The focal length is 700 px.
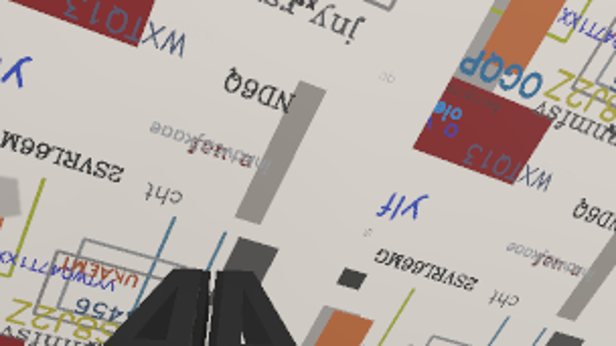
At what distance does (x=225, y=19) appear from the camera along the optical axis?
0.408 ft

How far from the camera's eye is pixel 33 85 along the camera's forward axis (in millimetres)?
121

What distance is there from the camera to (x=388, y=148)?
0.145 meters

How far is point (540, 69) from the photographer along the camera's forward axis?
145 millimetres

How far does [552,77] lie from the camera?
0.481 feet
